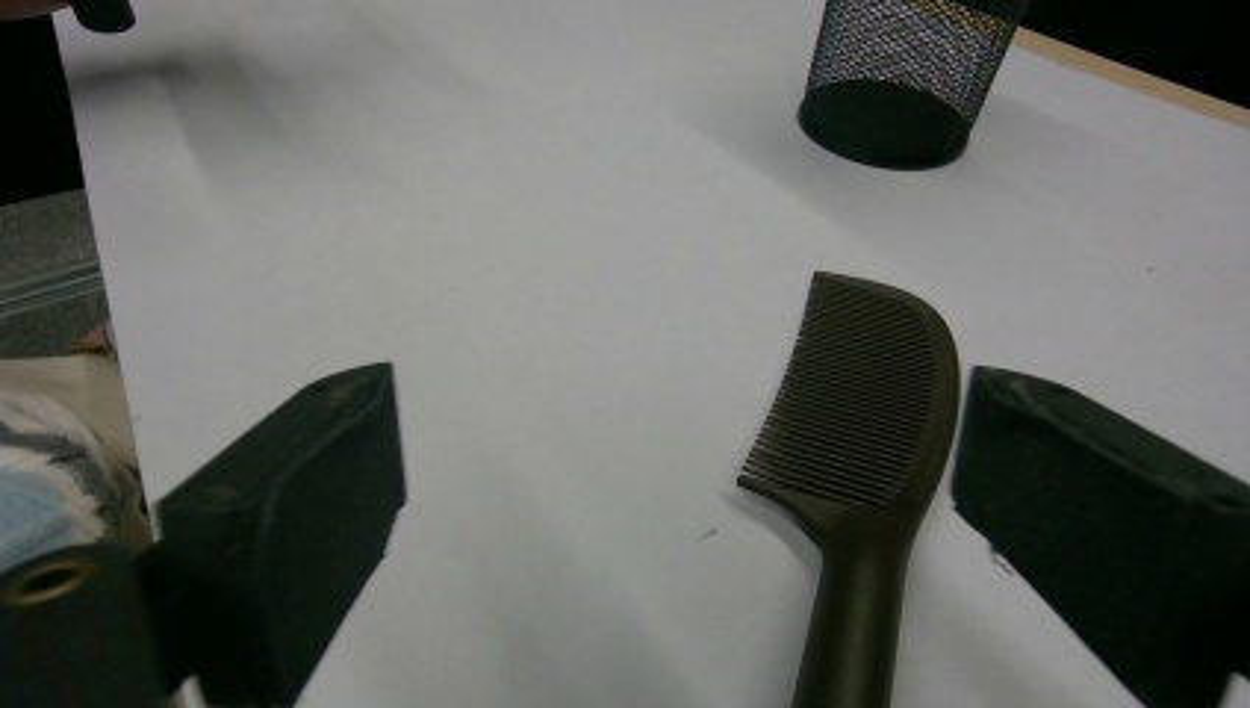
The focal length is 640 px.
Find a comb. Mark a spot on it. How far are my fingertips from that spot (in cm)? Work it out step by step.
Where the fingertips would meet: at (674, 390), depth ~ 11.2 cm
Comb: at (853, 443), depth ~ 18.2 cm
Ahead = object depth - fingertip depth = 18.2 - 11.2 = 7.0 cm
Right of the fingertips ~ 5.7 cm
Down from the fingertips ~ 1.9 cm
Total distance = sqrt(ahead**2 + right**2 + down**2) = sqrt(7.0**2 + 5.7**2 + 1.9**2) = 9.2 cm
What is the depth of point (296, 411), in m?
0.08
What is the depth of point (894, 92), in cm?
27.5
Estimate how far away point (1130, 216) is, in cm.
27.7
